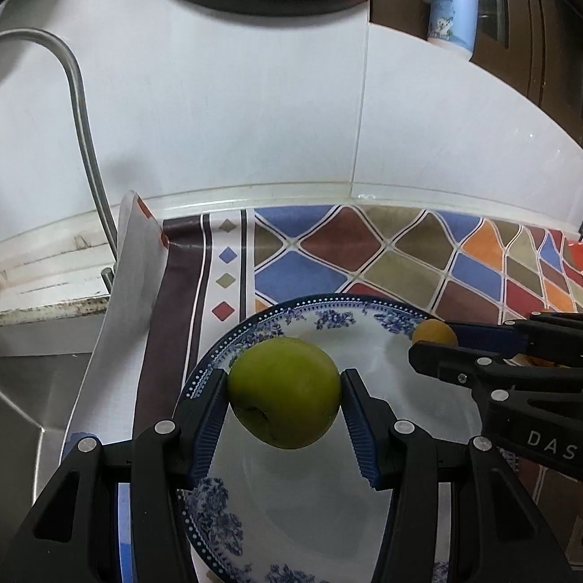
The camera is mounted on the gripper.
Is the big green fruit @ (283, 385) narrow enough for the jaws at an opening of 0.067 m? (yes/no) Yes.
To drag the blue-and-white plate @ (273, 515) across to the big green fruit @ (283, 385), does it go up or down in the image? Up.
